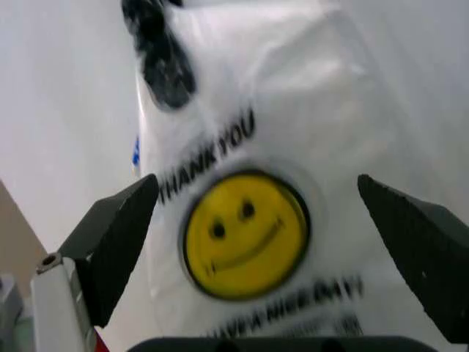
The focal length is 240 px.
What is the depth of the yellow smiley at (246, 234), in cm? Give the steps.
Actual span ≈ 14.5 cm
Edge pixels: (198, 286), (291, 187)
Apparent span = √((291 - 198)² + (286 - 187)²) = 136 px
Depth = focal length × actual span / apparent span = 240 × 14.5 / 136 = 25.6 cm
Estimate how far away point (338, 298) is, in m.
0.222
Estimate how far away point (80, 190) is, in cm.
49.7
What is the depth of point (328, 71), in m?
0.176
